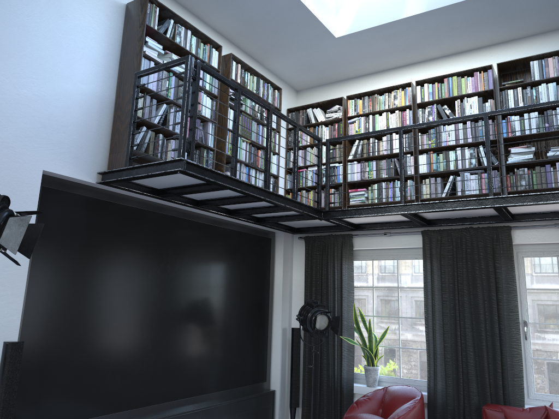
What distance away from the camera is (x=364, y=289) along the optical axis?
19.8ft

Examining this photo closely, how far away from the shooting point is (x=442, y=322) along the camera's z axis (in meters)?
5.19

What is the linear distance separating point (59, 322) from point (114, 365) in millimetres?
671

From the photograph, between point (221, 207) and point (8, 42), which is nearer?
point (8, 42)

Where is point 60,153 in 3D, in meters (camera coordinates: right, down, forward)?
(-1.69, -0.28, 3.74)

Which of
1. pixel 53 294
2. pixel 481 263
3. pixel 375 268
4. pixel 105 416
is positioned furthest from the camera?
pixel 375 268

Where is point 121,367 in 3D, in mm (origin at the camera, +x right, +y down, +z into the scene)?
(-1359, 1525, 4158)

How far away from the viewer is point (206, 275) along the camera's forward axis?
5177mm

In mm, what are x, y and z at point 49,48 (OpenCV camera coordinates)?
(-1777, -1099, 3745)

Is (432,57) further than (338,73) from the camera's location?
No

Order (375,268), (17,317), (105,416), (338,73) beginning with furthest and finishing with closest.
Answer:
(338,73), (375,268), (105,416), (17,317)

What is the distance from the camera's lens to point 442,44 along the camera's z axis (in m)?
5.67

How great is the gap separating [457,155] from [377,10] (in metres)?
1.84

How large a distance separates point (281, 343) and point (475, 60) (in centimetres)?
417

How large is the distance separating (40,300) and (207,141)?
2.08 metres

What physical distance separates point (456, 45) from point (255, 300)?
387cm

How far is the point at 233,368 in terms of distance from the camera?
541cm

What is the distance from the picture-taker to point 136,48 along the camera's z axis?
421cm

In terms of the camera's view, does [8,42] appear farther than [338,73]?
No

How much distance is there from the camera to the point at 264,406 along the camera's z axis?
5.71 m

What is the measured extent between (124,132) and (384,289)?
3.59 m

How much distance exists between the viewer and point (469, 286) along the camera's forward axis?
5161mm

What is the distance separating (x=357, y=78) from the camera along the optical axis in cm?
655
